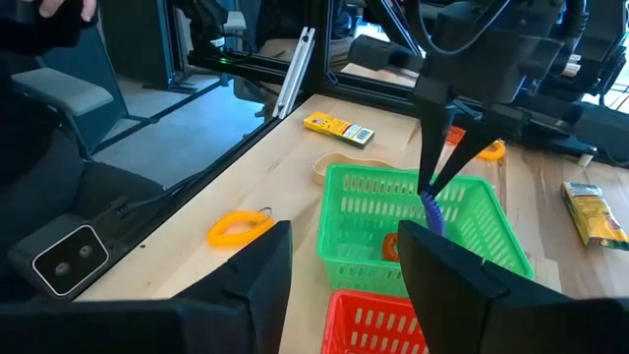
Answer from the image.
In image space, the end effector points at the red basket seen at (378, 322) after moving down.
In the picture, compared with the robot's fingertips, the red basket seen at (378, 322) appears lower.
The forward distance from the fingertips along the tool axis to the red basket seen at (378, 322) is 6.4cm.
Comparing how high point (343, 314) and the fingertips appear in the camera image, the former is lower.
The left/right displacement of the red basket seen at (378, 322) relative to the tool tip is 2.7cm to the right.
